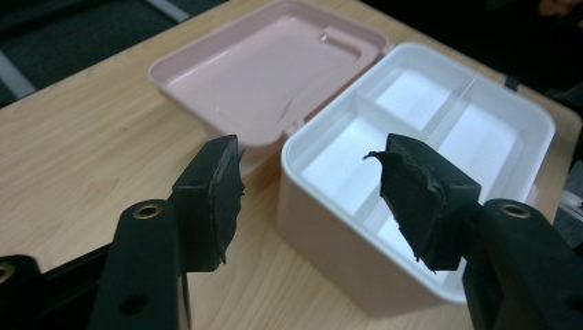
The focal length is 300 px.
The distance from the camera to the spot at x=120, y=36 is 145cm.
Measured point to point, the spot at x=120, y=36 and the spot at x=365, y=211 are 166cm apart.
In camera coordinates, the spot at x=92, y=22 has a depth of 148cm.
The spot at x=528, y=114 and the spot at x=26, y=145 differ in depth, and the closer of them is the spot at x=528, y=114.
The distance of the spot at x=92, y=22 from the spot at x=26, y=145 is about 150cm.
